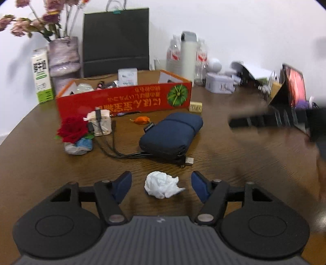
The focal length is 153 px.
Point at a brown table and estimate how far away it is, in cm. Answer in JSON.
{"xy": [224, 163], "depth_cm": 21.6}
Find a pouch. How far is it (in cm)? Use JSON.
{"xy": [171, 135], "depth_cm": 21.5}
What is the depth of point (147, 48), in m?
0.500
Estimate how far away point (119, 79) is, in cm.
47.2
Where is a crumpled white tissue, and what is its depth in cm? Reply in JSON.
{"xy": [161, 187], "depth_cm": 15.9}
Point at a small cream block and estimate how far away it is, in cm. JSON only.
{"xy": [196, 107], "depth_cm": 36.8}
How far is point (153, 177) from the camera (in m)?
0.169
